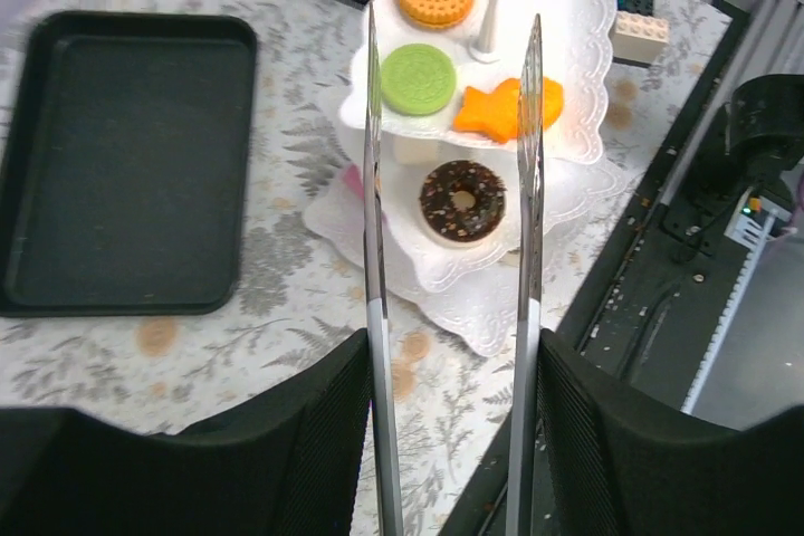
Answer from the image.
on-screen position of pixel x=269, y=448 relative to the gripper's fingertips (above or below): Below.
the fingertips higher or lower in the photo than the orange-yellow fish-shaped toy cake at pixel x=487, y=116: Lower.
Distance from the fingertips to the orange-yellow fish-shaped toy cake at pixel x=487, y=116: 15.8 cm.
